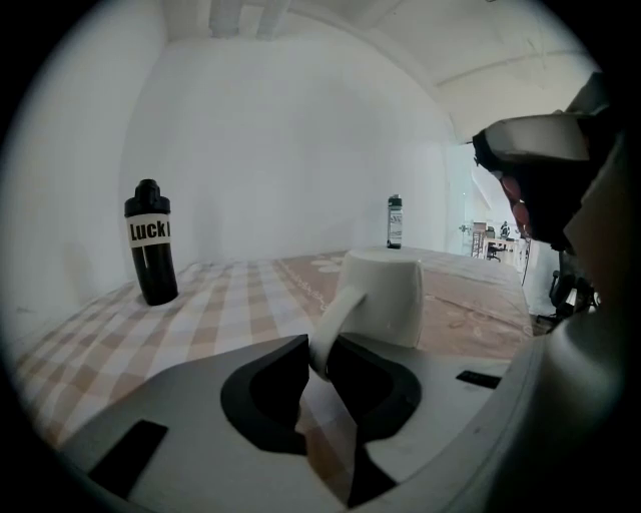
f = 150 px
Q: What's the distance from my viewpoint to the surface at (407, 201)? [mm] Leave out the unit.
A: 855
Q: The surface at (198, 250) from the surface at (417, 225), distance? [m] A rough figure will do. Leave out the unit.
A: 1.22
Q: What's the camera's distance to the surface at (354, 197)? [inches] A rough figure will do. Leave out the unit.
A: 26
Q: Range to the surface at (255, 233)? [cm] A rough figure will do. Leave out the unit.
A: 50
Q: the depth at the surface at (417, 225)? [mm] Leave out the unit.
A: 944
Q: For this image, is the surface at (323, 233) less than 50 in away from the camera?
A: yes
